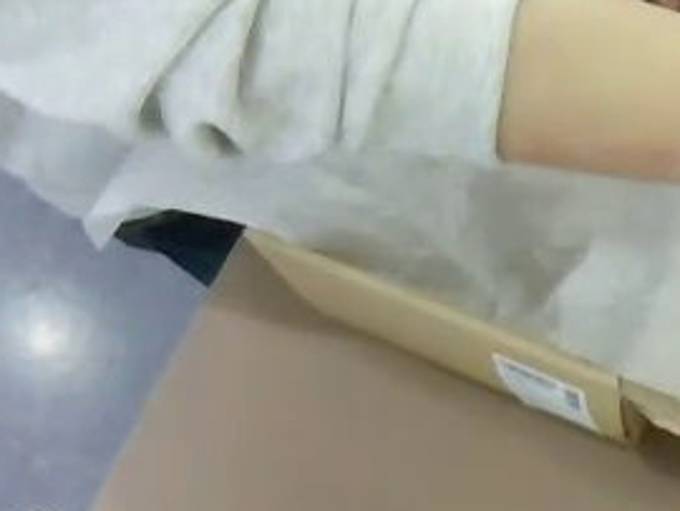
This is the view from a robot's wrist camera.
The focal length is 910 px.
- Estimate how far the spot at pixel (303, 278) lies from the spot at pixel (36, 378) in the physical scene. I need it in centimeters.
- 154.1cm
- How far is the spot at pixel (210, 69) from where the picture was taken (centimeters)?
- 33.2cm
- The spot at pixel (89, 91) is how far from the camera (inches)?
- 13.6in
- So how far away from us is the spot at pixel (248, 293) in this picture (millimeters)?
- 609mm
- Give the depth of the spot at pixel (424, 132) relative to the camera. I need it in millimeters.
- 356mm
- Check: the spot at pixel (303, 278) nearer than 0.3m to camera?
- No
